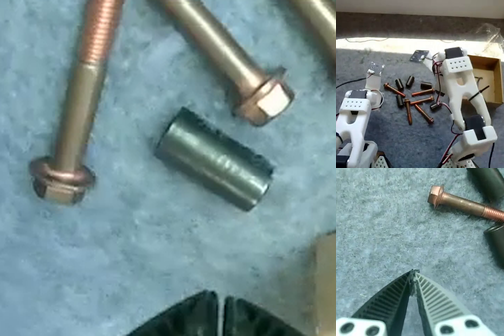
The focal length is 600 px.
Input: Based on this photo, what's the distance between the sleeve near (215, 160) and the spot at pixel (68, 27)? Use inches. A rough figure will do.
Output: 2 inches.
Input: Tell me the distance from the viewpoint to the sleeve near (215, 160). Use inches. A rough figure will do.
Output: 7 inches.
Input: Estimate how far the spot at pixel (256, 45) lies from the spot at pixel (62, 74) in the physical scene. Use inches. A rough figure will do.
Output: 2 inches.
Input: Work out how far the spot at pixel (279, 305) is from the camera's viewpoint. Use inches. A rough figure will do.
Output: 8 inches.
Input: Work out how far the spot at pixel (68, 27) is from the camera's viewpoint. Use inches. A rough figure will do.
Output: 7 inches.
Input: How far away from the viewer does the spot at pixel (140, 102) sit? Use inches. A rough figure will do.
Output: 7 inches.
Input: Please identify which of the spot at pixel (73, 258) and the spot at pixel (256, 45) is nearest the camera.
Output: The spot at pixel (256, 45).
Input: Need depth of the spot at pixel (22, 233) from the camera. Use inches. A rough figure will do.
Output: 9 inches.
